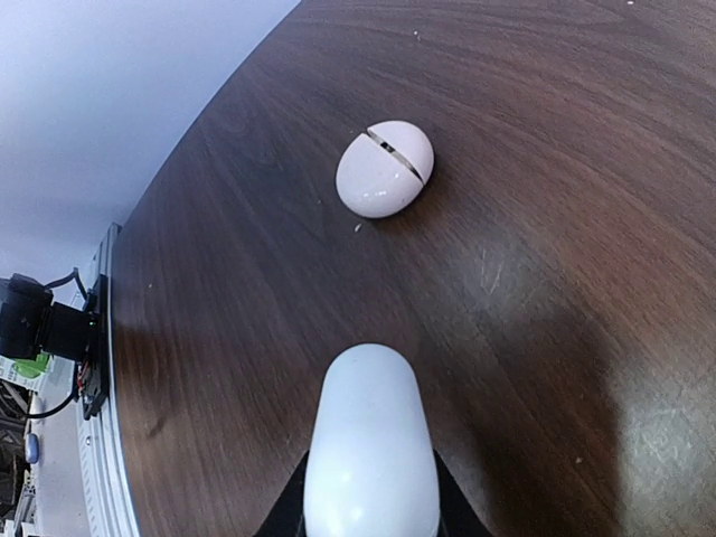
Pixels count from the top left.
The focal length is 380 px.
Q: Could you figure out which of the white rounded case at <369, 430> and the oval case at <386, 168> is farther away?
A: the oval case
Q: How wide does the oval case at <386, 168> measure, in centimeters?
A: 5.1 cm
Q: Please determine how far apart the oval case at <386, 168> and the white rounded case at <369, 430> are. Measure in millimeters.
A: 122 mm
